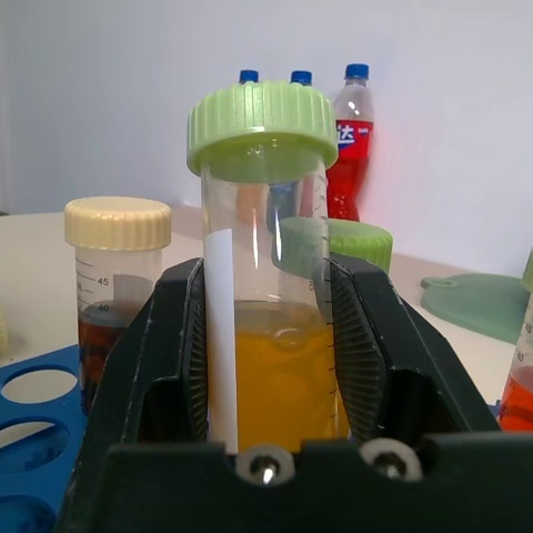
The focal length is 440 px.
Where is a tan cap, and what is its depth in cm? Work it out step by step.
Pixel: (102, 222)
Opposite edges: (66, 223), (170, 223)
Size in pixels = 170 - 66 = 104 px
Physical size ≈ 3.4 cm
Depth = focal length * physical size / size in pixels = 440 * 3.4 / 104 = 14.4 cm
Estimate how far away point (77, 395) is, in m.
0.176
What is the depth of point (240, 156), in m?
0.086
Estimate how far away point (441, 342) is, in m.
0.068
